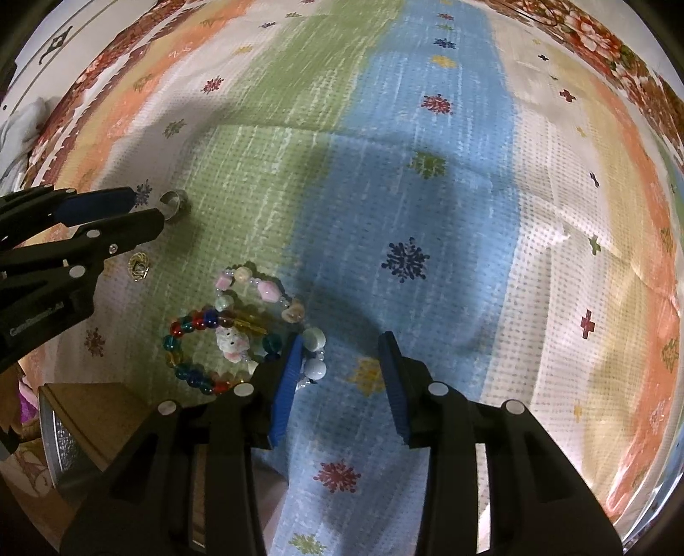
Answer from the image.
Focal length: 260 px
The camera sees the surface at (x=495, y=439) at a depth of 2.3 in.
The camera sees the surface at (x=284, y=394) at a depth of 3.3 in.
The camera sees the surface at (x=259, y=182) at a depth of 5.5 in.
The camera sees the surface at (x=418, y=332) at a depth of 4.7 in.
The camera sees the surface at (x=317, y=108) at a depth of 5.9 in.
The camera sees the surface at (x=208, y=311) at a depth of 4.9 in.
